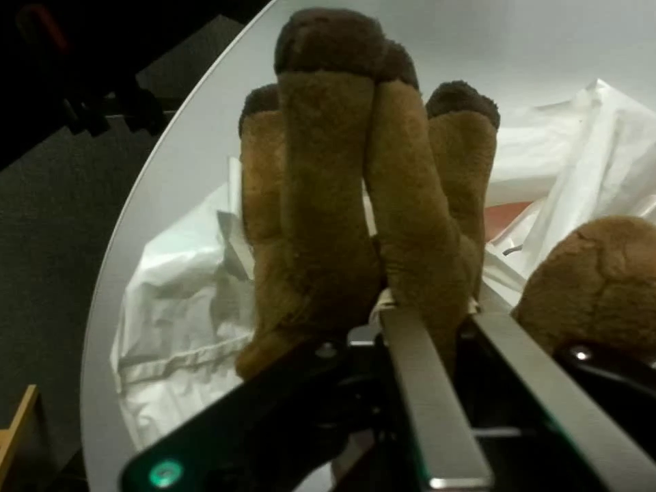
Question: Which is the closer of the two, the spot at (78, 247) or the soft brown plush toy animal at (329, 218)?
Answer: soft brown plush toy animal at (329, 218)

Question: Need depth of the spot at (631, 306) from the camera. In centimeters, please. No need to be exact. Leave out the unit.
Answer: 11

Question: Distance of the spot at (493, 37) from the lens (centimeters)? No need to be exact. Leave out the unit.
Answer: 27

